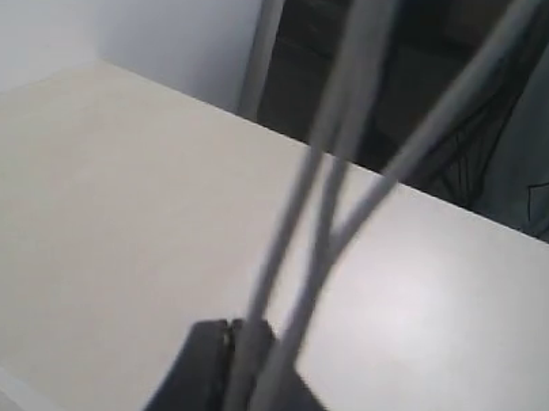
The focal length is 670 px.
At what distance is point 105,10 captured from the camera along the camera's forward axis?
0.79 metres

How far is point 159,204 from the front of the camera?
603 millimetres

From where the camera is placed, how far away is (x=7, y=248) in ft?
1.63

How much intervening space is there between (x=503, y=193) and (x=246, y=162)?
3.340ft

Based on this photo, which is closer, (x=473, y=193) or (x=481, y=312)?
(x=481, y=312)

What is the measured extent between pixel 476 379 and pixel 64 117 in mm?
467

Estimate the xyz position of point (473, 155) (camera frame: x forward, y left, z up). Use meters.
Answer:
(1.623, -0.466, 0.119)

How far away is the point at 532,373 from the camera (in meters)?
0.54

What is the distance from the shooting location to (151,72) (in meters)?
0.95

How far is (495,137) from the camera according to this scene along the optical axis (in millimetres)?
1575

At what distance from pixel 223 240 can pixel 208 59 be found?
582 millimetres

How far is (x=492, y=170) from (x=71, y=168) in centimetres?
123.2

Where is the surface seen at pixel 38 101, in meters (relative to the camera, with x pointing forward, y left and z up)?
(0.709, 0.256, 0.114)

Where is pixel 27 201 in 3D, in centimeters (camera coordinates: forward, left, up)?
(55.3, 20.9, 0.3)

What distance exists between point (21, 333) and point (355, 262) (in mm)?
298

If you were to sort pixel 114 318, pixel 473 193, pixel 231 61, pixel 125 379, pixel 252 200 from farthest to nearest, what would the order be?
1. pixel 473 193
2. pixel 231 61
3. pixel 252 200
4. pixel 114 318
5. pixel 125 379

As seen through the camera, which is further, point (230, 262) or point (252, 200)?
point (252, 200)

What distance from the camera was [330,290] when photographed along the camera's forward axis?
56.3cm

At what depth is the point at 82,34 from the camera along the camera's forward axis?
0.77 m

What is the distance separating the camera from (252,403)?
0.09m

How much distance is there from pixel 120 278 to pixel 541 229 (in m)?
1.12

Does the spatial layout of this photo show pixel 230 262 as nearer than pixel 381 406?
No

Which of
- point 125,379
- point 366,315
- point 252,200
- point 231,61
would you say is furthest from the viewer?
point 231,61
